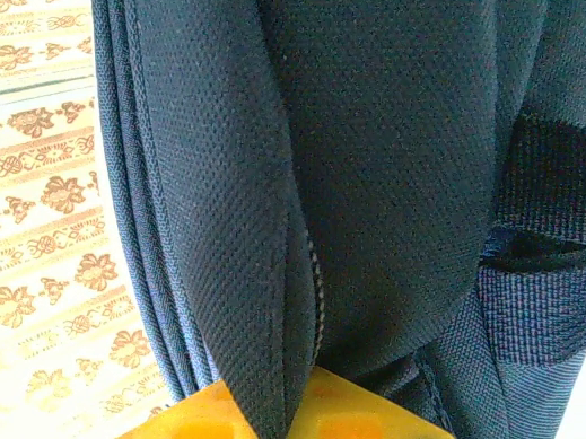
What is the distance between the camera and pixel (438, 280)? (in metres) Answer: Roughly 0.097 m from the viewpoint.
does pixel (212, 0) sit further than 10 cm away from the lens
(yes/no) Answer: no
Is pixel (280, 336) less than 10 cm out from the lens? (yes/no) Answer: yes
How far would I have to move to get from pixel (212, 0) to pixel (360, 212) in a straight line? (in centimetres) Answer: My estimate is 4.6 cm.
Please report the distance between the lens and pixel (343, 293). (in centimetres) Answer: I'd estimate 8.9 cm.
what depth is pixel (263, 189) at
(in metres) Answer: The camera is 0.070 m from pixel (263, 189).
